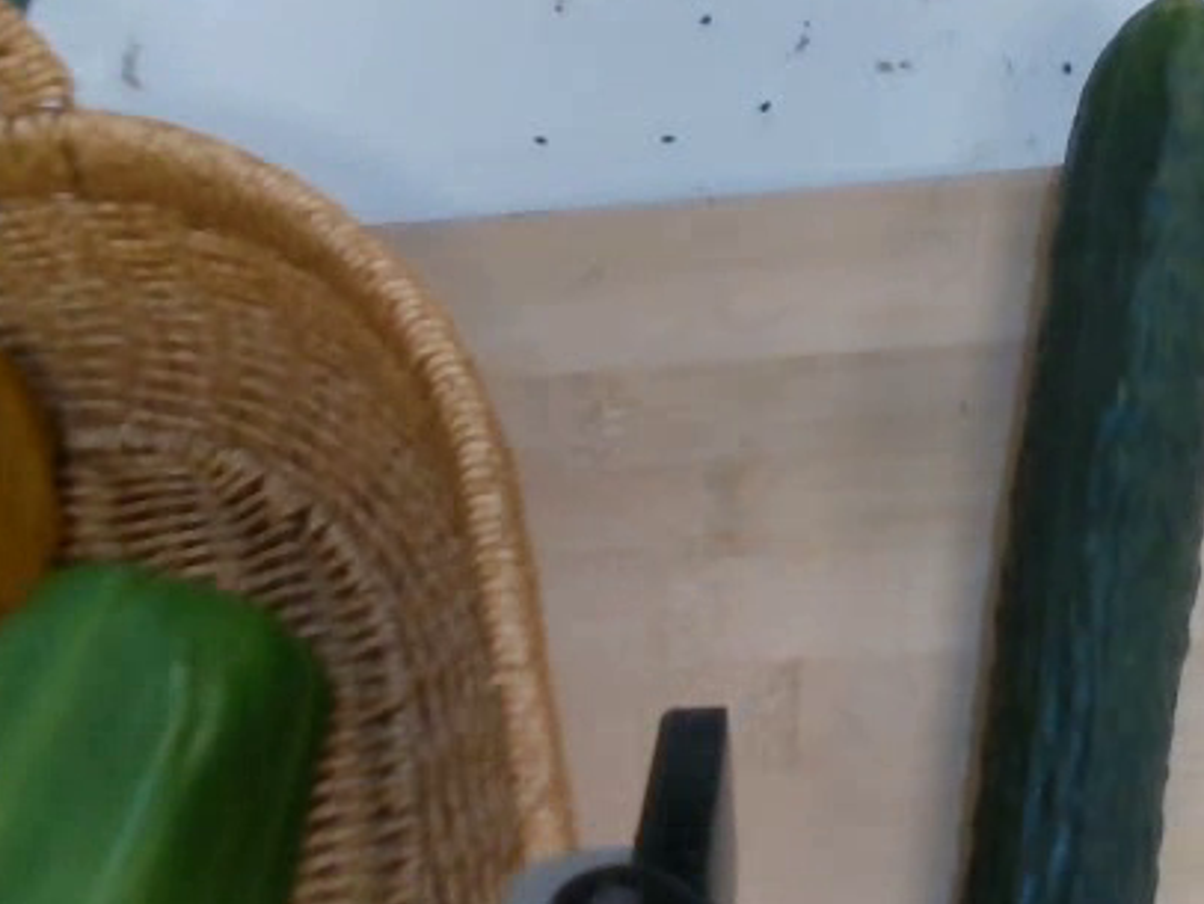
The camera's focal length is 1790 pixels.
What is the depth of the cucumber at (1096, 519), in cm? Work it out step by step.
Real size: about 3.8 cm
Edges: (1007, 509), (1202, 533)
Size in the image = sqrt((1202 - 1007)^2 + (533 - 509)^2) = 196 px
Distance from the camera = focal length * real size / size in the image = 1790 * 3.8 / 196 = 34.7 cm
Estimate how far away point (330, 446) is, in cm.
40.8
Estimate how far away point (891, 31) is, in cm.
47.0
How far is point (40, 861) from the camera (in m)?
0.317
